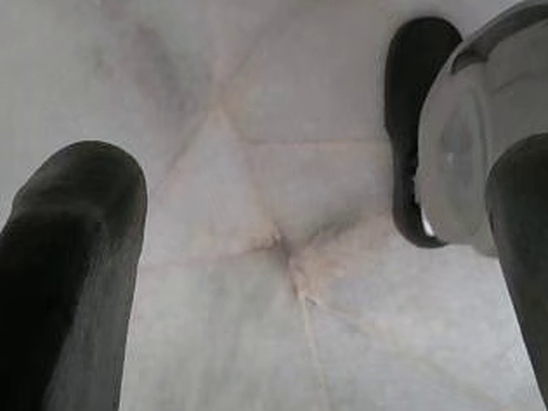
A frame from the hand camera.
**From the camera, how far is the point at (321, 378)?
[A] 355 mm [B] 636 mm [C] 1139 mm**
B

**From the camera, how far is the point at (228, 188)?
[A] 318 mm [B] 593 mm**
B

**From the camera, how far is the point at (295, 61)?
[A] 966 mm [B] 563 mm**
B

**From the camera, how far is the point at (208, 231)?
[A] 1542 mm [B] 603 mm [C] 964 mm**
B

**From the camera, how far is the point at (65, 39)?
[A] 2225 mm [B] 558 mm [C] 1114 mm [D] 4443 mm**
B

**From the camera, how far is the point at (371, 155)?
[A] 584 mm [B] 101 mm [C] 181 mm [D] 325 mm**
A

